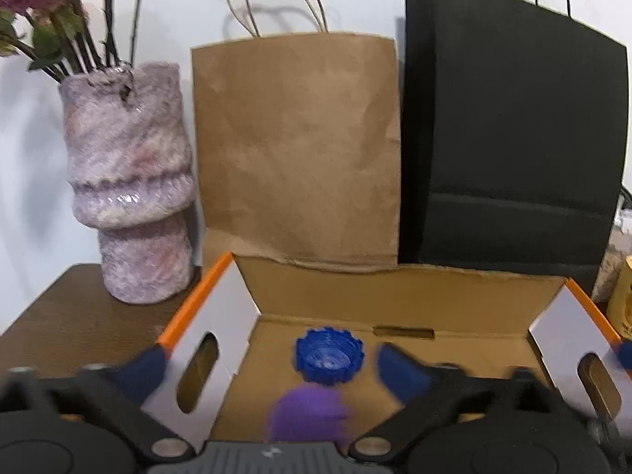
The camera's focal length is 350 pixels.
1. How far is it from the open cardboard box seen at (x=404, y=297) over to the blue cap seen at (x=329, y=354) (cm)? Digits only.
8.9
2. In the actual world, the black bag seen at (x=516, y=146) is how far from the brown paper bag seen at (x=297, y=146) (cm)? Digits only.
20.7
3. Which of the two, the brown desk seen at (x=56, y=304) or the blue cap, is further from the camera?
brown desk
4. Check whether the width of the blue cap is under 7 cm. Write 1 for yes and 0 for no.
1
